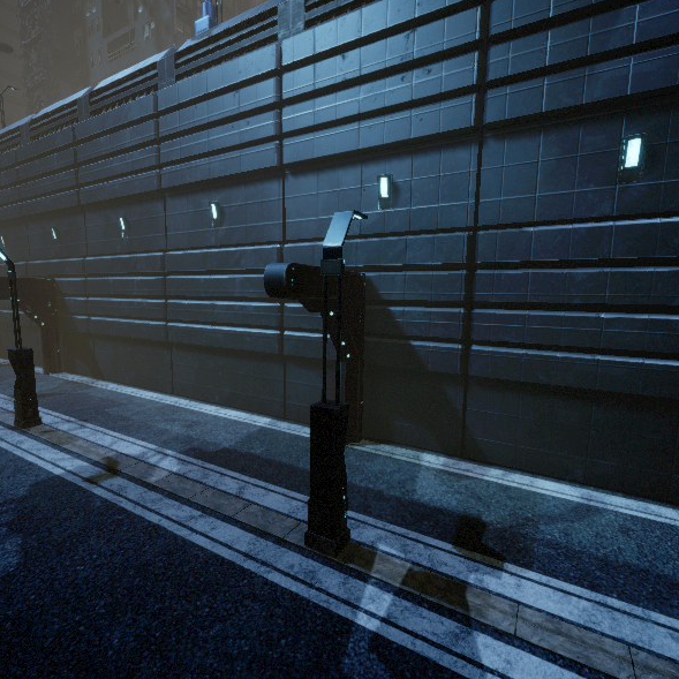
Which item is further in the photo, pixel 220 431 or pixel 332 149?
pixel 220 431

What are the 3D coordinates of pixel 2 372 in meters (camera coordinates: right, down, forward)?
(-17.74, 1.79, 19.82)

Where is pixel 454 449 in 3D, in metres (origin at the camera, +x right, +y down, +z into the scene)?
(3.14, 2.98, 9.88)

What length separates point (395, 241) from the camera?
1000 centimetres

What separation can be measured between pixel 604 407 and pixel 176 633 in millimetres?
8968

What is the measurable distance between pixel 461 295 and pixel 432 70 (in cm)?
556

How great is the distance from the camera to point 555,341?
27.2 ft

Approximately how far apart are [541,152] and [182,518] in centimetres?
1082

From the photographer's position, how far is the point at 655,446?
303 inches

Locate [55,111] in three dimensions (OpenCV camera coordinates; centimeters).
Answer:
(-1418, -1141, 1900)

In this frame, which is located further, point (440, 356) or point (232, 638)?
point (440, 356)

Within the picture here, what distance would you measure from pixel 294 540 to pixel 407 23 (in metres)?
12.1

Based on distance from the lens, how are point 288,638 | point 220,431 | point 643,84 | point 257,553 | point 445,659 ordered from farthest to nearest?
point 220,431, point 643,84, point 257,553, point 288,638, point 445,659

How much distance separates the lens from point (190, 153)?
1367 cm

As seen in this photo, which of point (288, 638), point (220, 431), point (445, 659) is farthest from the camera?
point (220, 431)

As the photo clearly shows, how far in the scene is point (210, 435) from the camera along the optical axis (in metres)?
11.3

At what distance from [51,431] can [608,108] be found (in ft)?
54.9

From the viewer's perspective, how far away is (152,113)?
14538mm

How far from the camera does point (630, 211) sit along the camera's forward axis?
7.60 metres

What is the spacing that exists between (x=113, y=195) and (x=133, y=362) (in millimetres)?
7338

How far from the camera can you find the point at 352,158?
35.0ft

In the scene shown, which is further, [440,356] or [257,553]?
[440,356]

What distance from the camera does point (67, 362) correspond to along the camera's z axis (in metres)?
20.1
